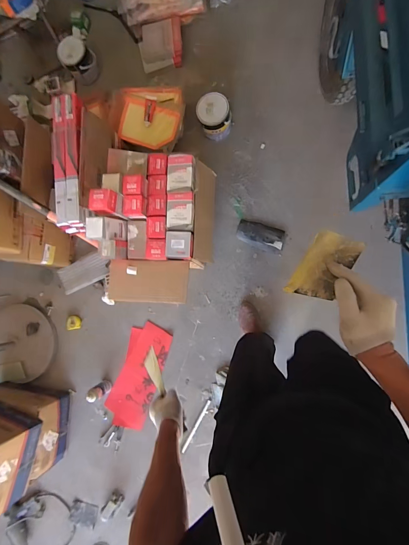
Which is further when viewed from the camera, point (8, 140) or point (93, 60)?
point (93, 60)

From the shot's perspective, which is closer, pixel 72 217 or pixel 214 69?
pixel 72 217

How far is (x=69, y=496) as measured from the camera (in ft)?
4.824

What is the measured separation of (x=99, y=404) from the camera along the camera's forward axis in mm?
1507

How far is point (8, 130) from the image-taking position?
1277 millimetres

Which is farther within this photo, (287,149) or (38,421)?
(287,149)

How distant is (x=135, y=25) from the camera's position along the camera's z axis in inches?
62.54

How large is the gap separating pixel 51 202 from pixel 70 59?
2.689 feet

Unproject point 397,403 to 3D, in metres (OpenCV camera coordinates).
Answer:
(0.261, 0.177, 0.400)

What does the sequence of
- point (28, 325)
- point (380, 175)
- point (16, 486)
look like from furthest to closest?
point (28, 325), point (16, 486), point (380, 175)

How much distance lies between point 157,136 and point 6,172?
26.29 inches

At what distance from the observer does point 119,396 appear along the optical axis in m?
1.518

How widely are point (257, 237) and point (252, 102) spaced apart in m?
0.702

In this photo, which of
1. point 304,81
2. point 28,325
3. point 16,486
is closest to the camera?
point 16,486

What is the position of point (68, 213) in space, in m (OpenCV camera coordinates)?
(-0.561, -0.245, 1.219)

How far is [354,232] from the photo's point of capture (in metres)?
1.462

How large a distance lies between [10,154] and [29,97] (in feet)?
2.424

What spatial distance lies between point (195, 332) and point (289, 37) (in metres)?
1.545

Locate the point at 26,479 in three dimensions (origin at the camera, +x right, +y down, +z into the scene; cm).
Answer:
(-75.0, 87.7, 124.7)

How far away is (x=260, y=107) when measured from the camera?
1.498 meters

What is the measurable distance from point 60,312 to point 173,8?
164.8cm

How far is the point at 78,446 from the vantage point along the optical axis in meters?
1.485

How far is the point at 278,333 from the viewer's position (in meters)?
1.451
